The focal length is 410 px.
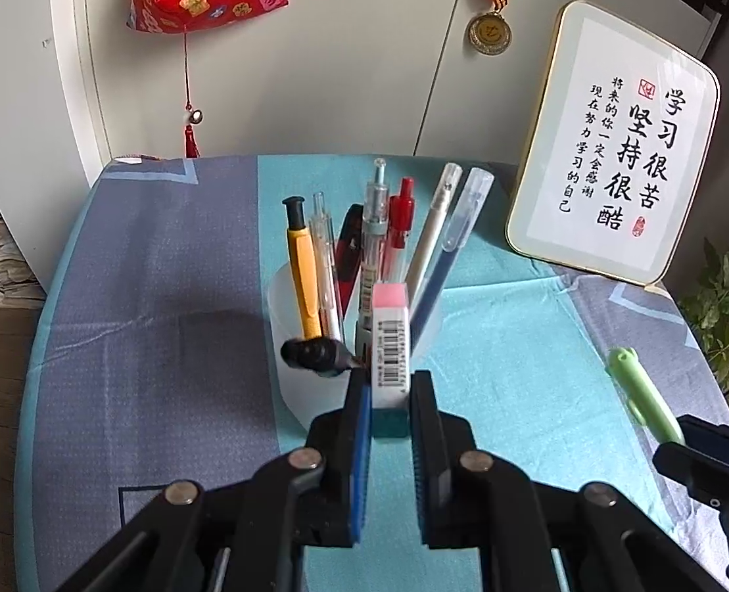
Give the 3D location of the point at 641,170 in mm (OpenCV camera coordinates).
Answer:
(255, -115, 296)

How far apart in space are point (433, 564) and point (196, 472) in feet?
0.467

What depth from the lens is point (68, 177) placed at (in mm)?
495

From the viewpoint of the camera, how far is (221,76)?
48.9cm

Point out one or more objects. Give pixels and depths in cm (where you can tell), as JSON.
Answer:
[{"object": "frosted pen cup", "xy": [321, 384]}, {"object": "barcode sleeve", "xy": [390, 338], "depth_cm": 12.0}, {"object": "green pen", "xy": [643, 397], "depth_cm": 13.9}]

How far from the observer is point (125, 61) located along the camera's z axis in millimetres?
432

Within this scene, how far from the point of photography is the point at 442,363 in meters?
0.270

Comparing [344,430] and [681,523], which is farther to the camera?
[681,523]

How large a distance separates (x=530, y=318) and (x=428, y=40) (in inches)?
16.94

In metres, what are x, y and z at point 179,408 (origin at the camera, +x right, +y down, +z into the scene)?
(-0.114, 0.069, 0.222)

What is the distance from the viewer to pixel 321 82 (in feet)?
1.727

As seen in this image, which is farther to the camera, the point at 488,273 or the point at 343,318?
the point at 488,273

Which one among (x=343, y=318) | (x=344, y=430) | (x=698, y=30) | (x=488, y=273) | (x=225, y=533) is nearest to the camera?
(x=225, y=533)

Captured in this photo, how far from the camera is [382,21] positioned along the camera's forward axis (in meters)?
0.459

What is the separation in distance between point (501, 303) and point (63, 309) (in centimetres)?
34.4

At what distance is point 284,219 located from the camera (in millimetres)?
334

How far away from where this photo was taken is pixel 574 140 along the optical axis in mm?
294

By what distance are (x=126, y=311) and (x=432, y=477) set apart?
0.257 m
